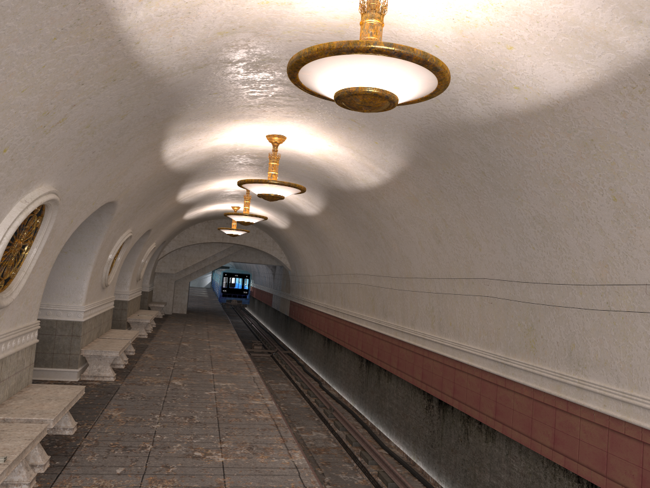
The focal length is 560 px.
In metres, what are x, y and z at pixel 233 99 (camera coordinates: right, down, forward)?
(-1.02, -1.60, 6.24)

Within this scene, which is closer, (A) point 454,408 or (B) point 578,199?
(B) point 578,199

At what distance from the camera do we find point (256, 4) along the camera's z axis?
4013 mm

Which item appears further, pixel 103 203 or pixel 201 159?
pixel 201 159

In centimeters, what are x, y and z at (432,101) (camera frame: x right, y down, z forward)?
(105, -138, 547)

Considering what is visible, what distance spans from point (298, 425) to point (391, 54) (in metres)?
10.2

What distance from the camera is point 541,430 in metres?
6.14

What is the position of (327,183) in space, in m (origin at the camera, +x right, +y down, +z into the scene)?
(0.05, -1.11, 10.45)

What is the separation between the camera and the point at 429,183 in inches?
287

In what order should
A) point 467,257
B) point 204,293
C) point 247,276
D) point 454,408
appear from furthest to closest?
point 204,293, point 247,276, point 454,408, point 467,257

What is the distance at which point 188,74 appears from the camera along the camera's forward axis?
5055mm

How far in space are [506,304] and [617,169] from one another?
9.28ft

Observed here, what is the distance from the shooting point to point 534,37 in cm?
389

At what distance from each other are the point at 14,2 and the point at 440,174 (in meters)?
5.08

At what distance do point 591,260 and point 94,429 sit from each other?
5762 mm

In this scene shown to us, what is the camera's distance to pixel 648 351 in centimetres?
473

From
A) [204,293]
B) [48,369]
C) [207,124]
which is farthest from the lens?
[204,293]

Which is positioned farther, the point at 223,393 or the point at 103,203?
the point at 223,393

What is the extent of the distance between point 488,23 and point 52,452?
5709mm

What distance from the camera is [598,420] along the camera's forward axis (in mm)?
5290

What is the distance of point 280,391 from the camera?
49.9ft

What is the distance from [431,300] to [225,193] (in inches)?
283

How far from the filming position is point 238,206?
17570 mm
